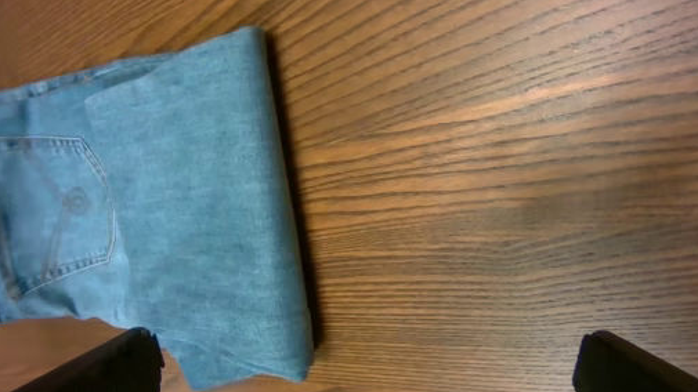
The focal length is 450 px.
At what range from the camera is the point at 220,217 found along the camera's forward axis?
29.8cm

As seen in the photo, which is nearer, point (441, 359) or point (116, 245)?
point (441, 359)

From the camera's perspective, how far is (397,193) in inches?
10.28

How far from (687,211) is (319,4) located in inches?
8.54

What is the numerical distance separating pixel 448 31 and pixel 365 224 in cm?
12.1

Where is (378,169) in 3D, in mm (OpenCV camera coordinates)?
(17, -16, 264)

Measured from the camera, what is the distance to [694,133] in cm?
18.4

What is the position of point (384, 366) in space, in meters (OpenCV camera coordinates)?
(0.023, 0.111, 0.291)

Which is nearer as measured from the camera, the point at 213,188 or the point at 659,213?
the point at 659,213

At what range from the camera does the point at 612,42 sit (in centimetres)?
19.2

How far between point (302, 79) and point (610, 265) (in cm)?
20.0

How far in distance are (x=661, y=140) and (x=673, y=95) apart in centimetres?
1.9

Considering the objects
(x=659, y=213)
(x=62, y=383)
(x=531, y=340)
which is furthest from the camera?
(x=531, y=340)

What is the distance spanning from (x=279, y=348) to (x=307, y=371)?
0.091 feet

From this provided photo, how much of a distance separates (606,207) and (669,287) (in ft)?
0.151

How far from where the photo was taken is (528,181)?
0.729 feet

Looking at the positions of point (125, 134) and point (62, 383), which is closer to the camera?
point (62, 383)

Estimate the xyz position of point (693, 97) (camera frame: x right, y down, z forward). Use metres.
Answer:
(0.146, -0.042, 0.181)

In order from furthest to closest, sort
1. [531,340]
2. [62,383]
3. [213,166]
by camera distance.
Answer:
[213,166] > [531,340] > [62,383]

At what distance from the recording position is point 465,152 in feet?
0.774

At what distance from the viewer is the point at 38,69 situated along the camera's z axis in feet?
1.386

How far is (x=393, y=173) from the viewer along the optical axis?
0.260 meters

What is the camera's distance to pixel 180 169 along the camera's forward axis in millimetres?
307
